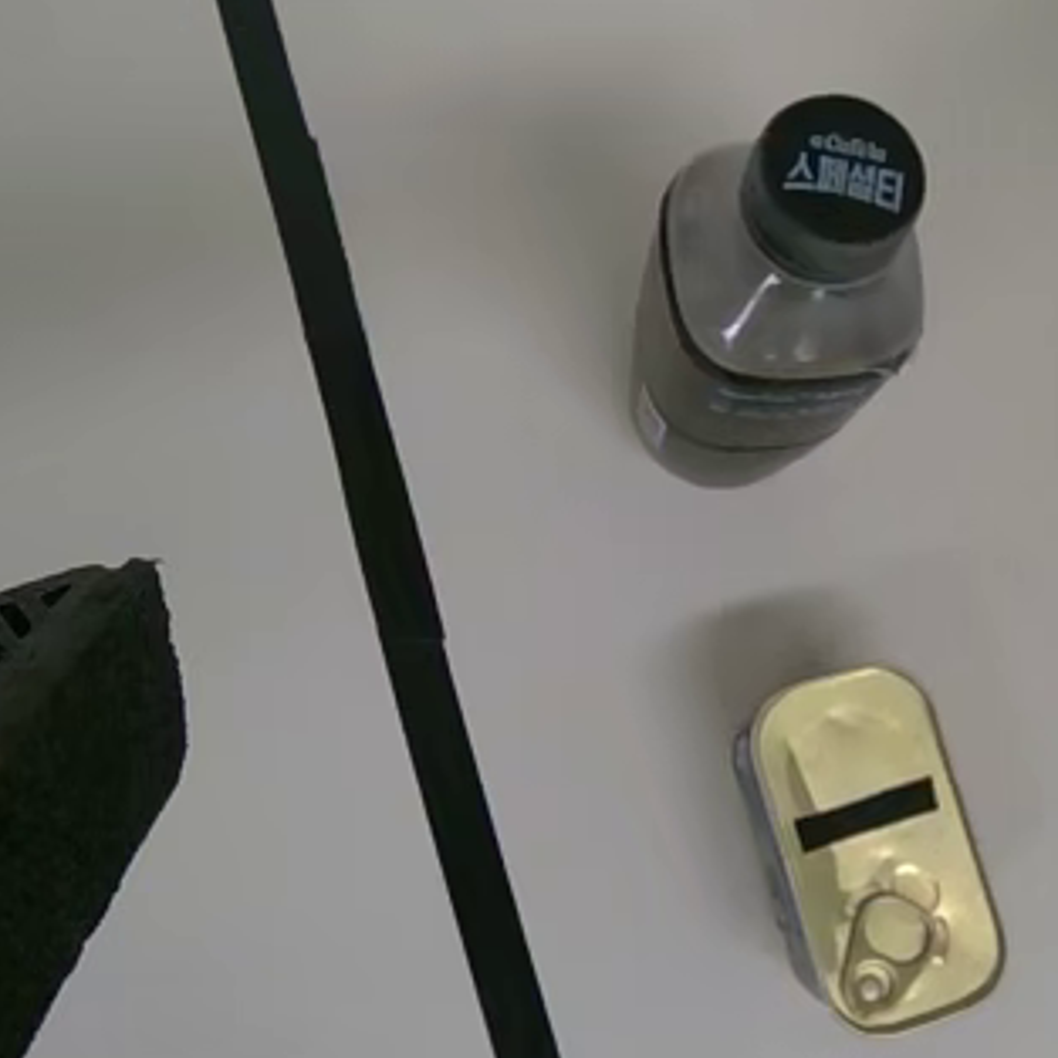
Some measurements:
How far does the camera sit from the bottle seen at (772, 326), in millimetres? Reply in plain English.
The depth of the bottle seen at (772, 326) is 322 mm.
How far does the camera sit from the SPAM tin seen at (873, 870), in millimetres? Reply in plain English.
The depth of the SPAM tin seen at (873, 870) is 379 mm.
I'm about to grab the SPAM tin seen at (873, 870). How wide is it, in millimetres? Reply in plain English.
Edge to edge, the SPAM tin seen at (873, 870) spans 58 mm.
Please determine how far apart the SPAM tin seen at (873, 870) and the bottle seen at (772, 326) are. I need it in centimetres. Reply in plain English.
The direct distance between the SPAM tin seen at (873, 870) and the bottle seen at (772, 326) works out to 16.1 cm.
